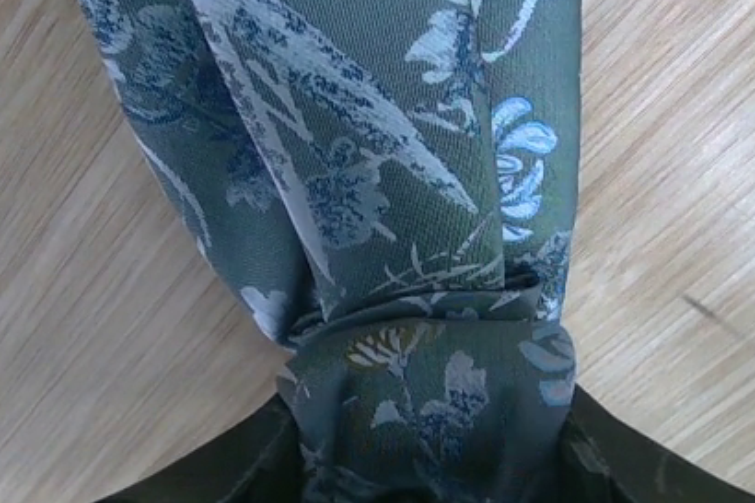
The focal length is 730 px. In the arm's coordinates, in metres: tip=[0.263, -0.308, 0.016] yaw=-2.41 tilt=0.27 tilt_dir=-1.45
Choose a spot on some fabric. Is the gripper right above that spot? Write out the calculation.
Fabric: at (330, 2)
Going straight down, the gripper lands at: (432, 352)
Error right in the picture ≈ -0.013 m
Error up in the picture ≈ 0.078 m
Picture right, in the arm's axes = (cos(yaw), sin(yaw)) = (cos(-2.41), sin(-2.41)) = (-0.744, -0.668)
Picture up, in the arm's axes = (-sin(yaw), cos(yaw)) = (0.668, -0.744)
Move = error right × picture right + error up × picture up = -0.013 × (-0.744, -0.668) + 0.078 × (0.668, -0.744) = (0.062, -0.049) m
Goal = tip + move = (0.263, -0.308) + (0.062, -0.049) = (0.325, -0.357) m
Length of the move = √(0.062² + (-0.049)²) = 0.079 m
Lined up (within 0.02 m)? 0.079 ≥ 0.02, so no
